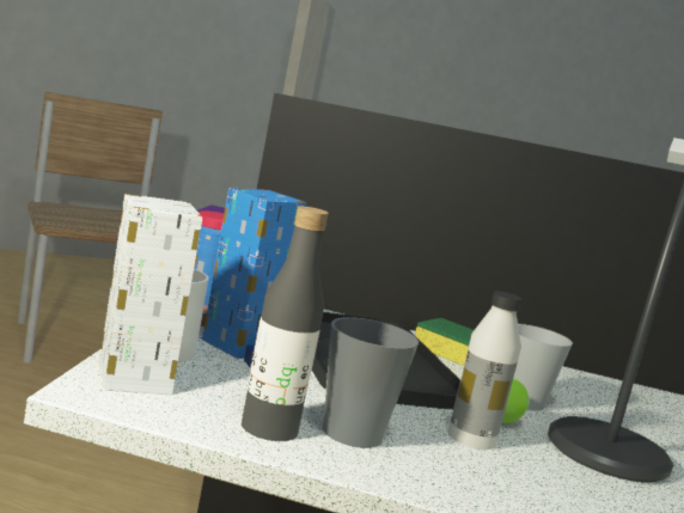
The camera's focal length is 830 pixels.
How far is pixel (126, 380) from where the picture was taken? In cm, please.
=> 85.5 centimeters
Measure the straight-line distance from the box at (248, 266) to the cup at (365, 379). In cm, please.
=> 25.6 centimeters
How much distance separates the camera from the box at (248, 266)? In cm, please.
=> 101.2 centimeters
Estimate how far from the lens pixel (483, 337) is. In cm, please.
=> 90.2 centimeters
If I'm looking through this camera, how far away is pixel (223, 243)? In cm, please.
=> 103.9 centimeters
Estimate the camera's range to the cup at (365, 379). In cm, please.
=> 82.7 centimeters
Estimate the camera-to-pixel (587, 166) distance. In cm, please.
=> 157.8 centimeters
